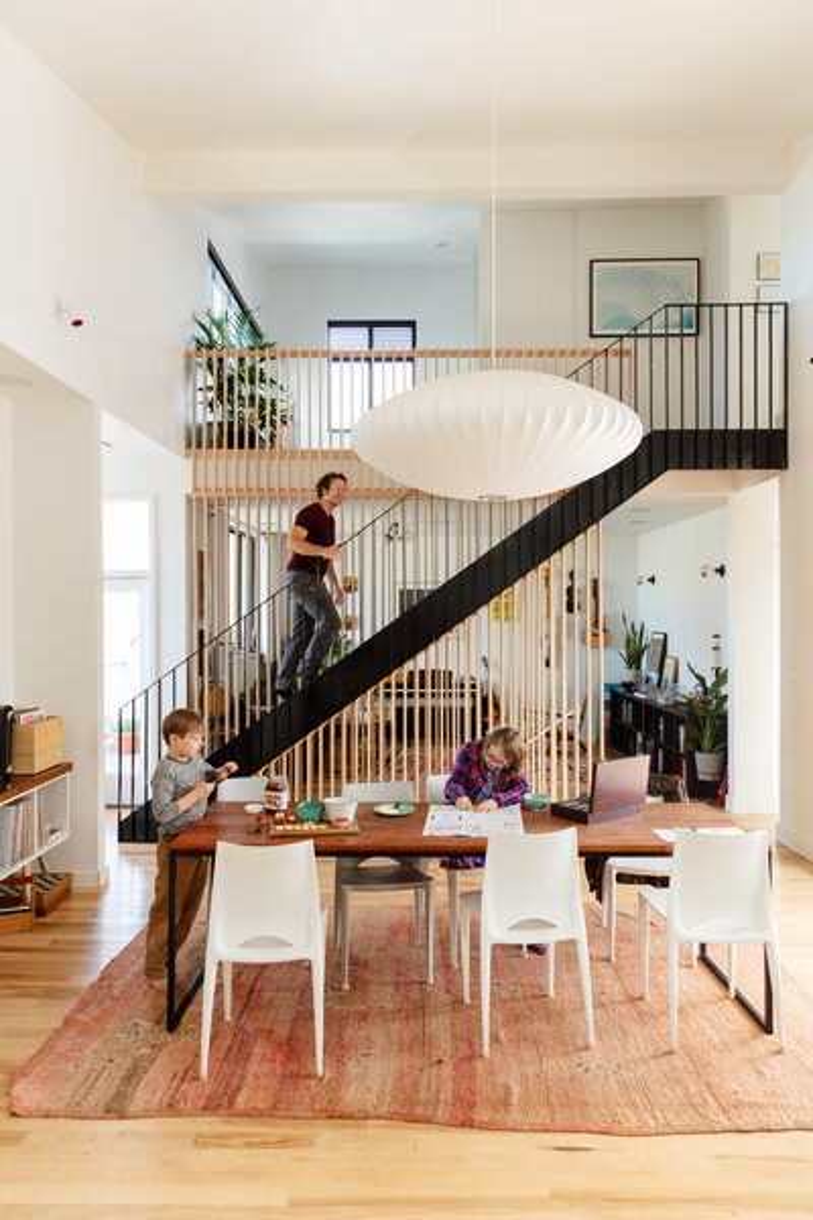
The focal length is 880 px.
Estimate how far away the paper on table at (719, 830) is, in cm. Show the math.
Endpoints: (656, 837), (745, 831)
True size ≈ 37.5 cm
Size in the image = √((745 − 656)² + (837 − 831)²) = 89 px
Distance from the camera = focal length × true size / size in the image = 880 × 37.5 / 89 = 370.8 cm
